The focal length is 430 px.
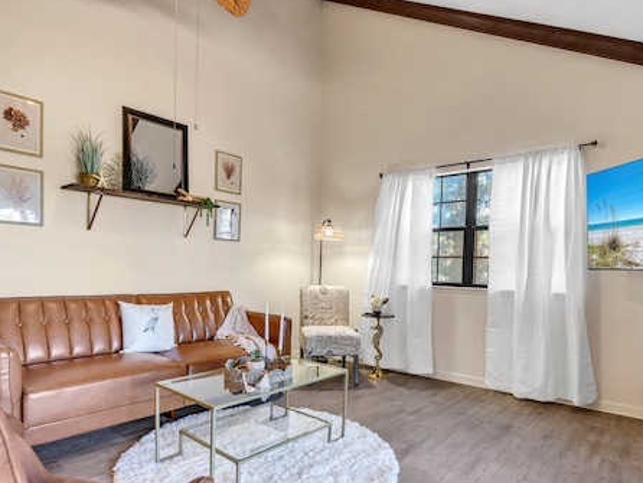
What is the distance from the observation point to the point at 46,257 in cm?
311

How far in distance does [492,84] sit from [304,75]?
86.4 inches

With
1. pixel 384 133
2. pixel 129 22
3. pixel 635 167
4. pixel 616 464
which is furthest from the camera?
pixel 384 133

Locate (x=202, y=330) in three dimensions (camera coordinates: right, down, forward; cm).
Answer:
(-104, 80, 374)

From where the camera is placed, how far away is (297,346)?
15.8ft

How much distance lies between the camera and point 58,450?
252 centimetres

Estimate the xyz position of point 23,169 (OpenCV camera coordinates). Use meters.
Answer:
(-2.02, -0.48, 3.03)

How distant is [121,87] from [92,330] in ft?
6.33

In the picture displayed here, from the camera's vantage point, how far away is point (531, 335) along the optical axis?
359 centimetres

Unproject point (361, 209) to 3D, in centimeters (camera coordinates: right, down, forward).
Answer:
(46, -35, 497)

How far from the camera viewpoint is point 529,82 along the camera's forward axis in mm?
3857

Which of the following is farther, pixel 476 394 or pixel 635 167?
pixel 476 394

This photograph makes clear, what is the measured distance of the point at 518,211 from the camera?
3.78 m

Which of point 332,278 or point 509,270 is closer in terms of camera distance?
point 509,270

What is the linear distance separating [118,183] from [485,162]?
3217mm

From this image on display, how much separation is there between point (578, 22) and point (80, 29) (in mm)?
3750

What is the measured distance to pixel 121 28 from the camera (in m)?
3.60

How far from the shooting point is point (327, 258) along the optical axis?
17.1ft

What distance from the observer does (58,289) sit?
3.16 m

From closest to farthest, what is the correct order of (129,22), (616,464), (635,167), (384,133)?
1. (616,464)
2. (635,167)
3. (129,22)
4. (384,133)

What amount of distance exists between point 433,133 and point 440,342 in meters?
2.13

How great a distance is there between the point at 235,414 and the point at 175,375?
505 mm
